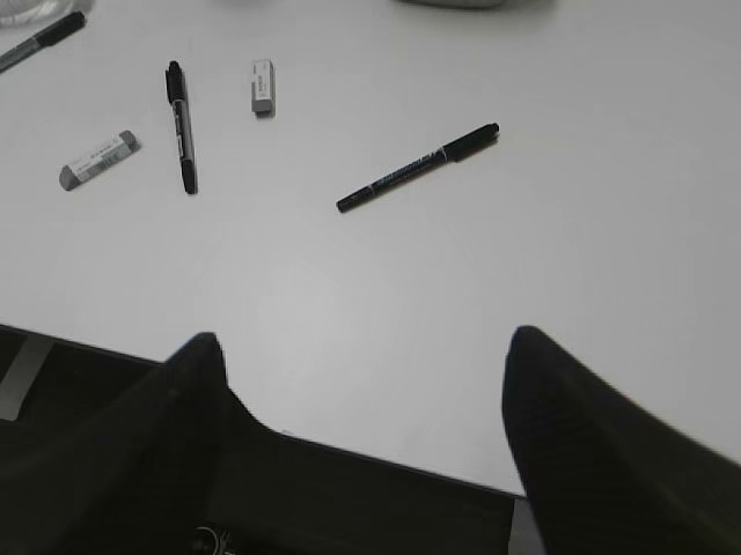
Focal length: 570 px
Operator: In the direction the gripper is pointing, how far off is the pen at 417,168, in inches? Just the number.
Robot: 12.1
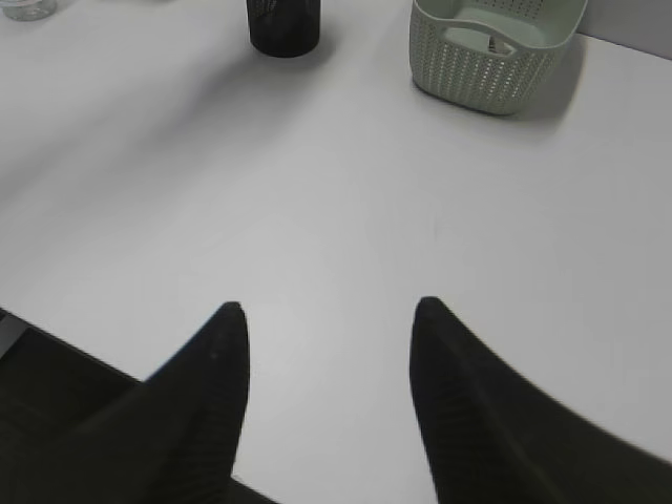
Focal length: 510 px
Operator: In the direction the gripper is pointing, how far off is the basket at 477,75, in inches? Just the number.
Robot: 15.4
